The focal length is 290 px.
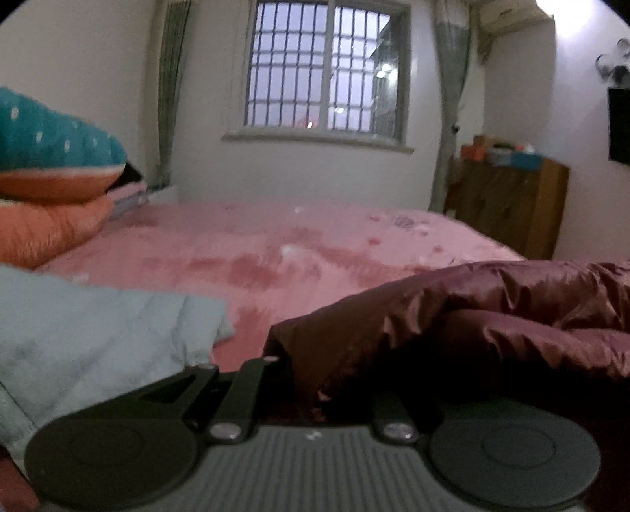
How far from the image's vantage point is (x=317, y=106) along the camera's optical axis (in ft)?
6.782

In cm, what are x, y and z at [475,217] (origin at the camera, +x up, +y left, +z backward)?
(42.0, -113.0, -181.7)

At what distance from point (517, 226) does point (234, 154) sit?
78.84 inches

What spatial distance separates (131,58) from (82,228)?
5.852 feet

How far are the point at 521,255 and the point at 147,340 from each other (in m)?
1.770

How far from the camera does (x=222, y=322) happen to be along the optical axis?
36.1 cm

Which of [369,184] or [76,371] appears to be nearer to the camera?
[76,371]

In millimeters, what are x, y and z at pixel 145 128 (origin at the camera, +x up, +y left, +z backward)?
(1161, 1311, -1817)

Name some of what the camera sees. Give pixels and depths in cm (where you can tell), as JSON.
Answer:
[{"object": "large shiny maroon padded jacket", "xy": [492, 315]}, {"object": "pink bed", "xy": [275, 244], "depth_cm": 71.6}, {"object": "pale blue quilt", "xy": [91, 334], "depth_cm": 20.0}]

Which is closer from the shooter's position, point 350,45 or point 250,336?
point 250,336

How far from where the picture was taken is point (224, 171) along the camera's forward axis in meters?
2.076

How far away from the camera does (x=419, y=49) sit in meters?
1.715

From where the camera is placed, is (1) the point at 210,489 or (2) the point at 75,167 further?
(2) the point at 75,167

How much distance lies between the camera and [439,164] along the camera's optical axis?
2.079 meters

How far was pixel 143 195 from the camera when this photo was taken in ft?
4.120

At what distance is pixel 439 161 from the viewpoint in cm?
207.6

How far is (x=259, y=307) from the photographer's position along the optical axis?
1.453ft

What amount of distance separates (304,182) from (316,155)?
222mm
